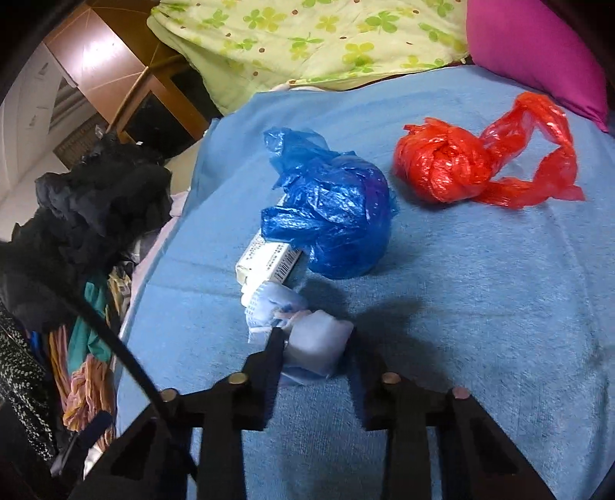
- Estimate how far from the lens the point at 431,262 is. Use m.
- 0.122m or so.
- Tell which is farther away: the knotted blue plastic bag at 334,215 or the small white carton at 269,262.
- The small white carton is farther.
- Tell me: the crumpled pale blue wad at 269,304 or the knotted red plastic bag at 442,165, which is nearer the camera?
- The knotted red plastic bag is nearer.
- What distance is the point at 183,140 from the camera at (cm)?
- Looks like 72.0cm.
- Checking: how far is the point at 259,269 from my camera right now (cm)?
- It's roughly 17.2cm from the lens.
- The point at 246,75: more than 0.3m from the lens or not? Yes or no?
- Yes.
